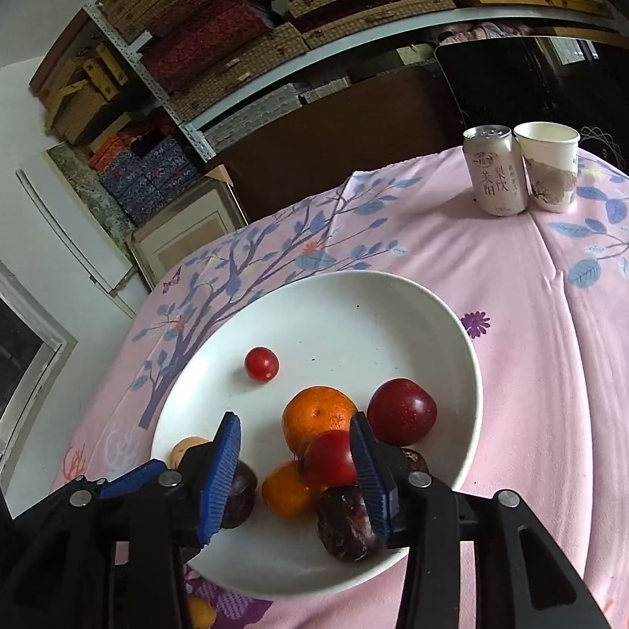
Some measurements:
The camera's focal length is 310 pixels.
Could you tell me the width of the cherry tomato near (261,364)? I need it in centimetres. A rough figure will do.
3 centimetres
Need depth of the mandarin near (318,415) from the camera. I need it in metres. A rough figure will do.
0.17 metres
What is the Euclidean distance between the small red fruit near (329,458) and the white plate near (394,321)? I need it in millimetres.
129 millimetres
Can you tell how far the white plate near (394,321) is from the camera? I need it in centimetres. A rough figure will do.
23 centimetres
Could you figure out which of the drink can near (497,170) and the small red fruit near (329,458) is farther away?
The drink can
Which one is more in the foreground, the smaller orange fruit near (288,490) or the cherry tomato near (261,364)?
The smaller orange fruit
